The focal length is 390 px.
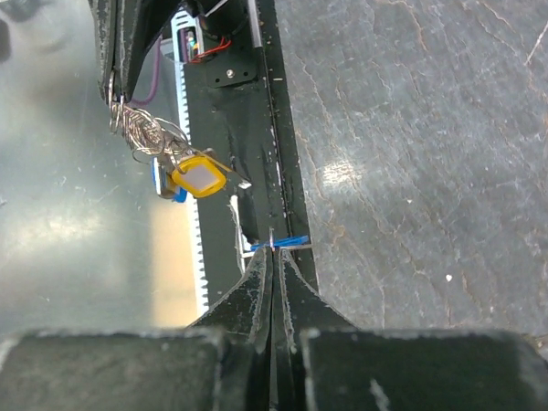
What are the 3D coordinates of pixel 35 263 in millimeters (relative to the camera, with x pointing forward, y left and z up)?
(552, 335, -82)

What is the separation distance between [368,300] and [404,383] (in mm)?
451

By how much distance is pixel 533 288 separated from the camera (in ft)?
1.403

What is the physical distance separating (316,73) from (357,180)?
0.513 feet

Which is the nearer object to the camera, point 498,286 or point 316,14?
point 498,286

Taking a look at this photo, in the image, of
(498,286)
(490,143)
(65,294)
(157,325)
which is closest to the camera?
(498,286)

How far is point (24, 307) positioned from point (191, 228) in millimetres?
264

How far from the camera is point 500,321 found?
16.86 inches

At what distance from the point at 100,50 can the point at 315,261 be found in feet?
1.202

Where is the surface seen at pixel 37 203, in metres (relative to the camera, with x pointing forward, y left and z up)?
(0.568, 0.340, 0.003)

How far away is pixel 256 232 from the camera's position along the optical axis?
0.498 m

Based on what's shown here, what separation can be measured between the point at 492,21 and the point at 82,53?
22.74 inches

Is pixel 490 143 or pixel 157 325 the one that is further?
pixel 157 325

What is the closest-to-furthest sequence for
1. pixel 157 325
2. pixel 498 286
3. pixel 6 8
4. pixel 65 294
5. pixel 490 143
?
pixel 498 286 → pixel 490 143 → pixel 157 325 → pixel 65 294 → pixel 6 8

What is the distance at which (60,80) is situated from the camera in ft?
1.966

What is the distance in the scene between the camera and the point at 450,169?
0.468 meters

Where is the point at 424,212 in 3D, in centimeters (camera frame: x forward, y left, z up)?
(46.5, -17.9, -0.8)

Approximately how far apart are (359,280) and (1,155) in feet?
1.824

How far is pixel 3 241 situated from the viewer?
1.867 ft

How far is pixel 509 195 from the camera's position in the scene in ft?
1.474

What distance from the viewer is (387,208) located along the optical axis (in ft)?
1.555

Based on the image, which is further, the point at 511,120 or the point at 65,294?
the point at 65,294

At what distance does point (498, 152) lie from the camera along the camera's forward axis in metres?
0.460
